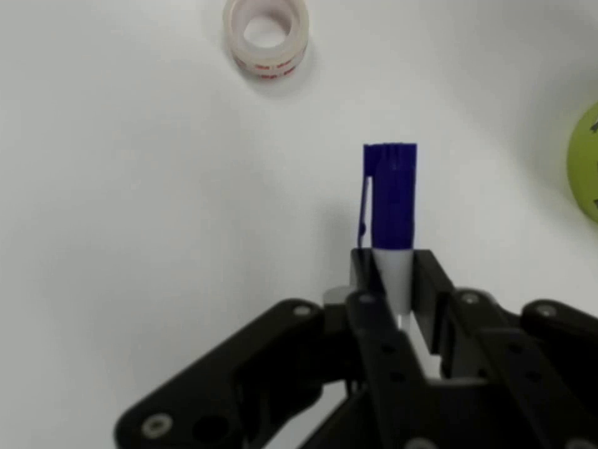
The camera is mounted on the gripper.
From the camera's point of view, is the spot at (377,161) or the spot at (160,149) farther away?
the spot at (160,149)
In this picture, how far from the camera is the spot at (498,39) in cm?
about 24.9 cm
Estimate the distance between the camera and the spot at (422,174). Measure in cm.
about 24.7 cm
Which of these is closer to the viewer: the spot at (215,360) or the spot at (557,21)?
the spot at (215,360)
Give me the range from the camera to the spot at (460,381). Measure in cm.
about 9.7 cm
